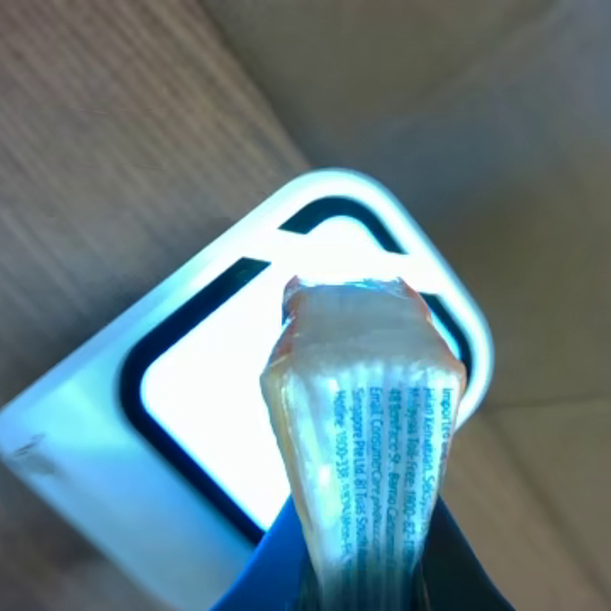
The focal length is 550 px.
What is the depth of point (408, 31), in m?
0.196
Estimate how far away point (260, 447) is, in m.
0.141
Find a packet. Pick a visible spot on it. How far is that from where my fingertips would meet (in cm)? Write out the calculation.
Where the fingertips would meet: pixel (374, 505), depth ≈ 9.5 cm
Packet: pixel (364, 381), depth ≈ 6.1 cm
Ahead = object depth − fingertip depth = 6.1 − 9.5 = -3.4 cm
Right of the fingertips ≈ -0.1 cm
Down from the fingertips ≈ -2.6 cm
Total distance = √(ahead² + right² + down²) = √((-3.4)² + (-0.1)² + (-2.6)²) = 4.3 cm
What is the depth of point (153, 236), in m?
0.208
